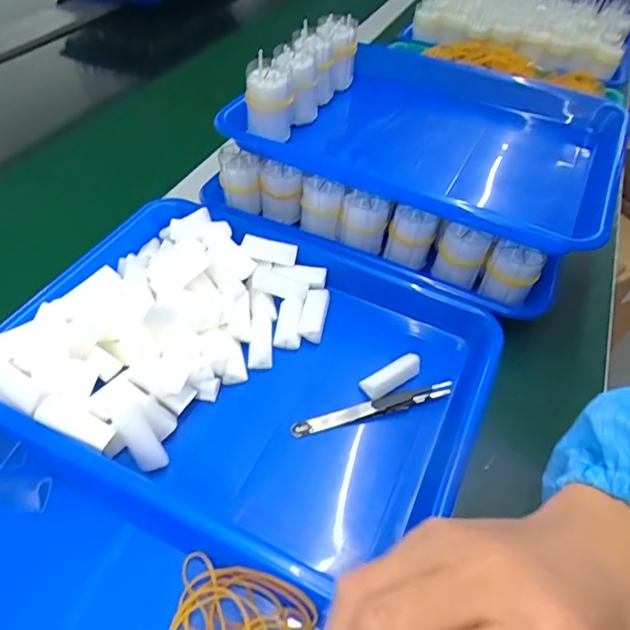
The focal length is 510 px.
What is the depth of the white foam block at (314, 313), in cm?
42.1
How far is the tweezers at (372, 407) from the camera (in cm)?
36.5
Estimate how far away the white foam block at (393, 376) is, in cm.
37.6
